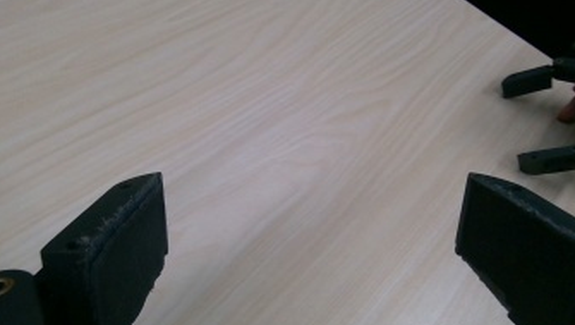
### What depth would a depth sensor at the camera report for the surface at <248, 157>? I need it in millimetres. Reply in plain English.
Roughly 274 mm from the viewpoint.

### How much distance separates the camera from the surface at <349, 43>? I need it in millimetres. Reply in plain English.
Around 366 mm.

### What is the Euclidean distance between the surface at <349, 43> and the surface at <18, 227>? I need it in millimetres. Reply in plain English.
Roughly 308 mm.

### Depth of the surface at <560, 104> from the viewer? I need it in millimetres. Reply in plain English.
Approximately 381 mm.

